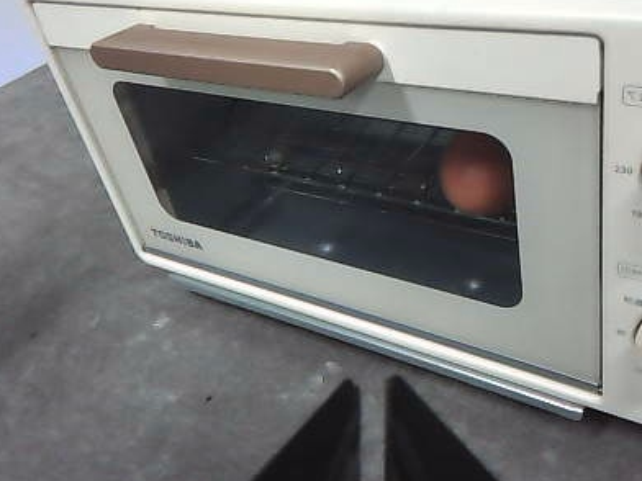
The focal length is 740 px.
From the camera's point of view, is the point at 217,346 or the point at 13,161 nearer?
the point at 217,346

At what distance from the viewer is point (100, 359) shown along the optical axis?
0.456 metres

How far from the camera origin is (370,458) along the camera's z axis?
35.3 centimetres

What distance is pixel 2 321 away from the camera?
1.662ft

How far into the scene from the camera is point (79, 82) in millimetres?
400

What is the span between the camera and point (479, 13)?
0.783 feet

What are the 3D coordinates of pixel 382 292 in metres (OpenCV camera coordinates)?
(0.031, 0.026, 0.366)

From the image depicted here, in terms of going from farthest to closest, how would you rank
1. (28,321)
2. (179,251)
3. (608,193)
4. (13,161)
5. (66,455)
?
(13,161) → (28,321) → (179,251) → (66,455) → (608,193)

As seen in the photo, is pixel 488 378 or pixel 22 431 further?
pixel 22 431

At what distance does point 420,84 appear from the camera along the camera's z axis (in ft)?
0.878

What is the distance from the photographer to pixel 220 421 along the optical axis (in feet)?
1.294

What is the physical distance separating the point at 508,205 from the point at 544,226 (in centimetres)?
1.8

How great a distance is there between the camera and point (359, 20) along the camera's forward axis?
10.52 inches

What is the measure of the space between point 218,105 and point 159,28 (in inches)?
5.46

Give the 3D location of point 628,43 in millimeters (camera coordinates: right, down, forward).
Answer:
(91, -59, 214)

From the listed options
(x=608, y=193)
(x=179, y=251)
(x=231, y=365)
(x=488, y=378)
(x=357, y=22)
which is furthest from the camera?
(x=179, y=251)

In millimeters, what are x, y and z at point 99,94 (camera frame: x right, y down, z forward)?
(-117, -78, 399)

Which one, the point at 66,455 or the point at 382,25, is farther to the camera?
the point at 66,455

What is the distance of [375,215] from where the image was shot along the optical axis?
47.5cm

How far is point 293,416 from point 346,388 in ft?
0.885

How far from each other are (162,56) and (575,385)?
224mm

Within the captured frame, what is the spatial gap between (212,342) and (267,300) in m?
0.047

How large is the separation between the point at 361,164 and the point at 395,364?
0.485ft
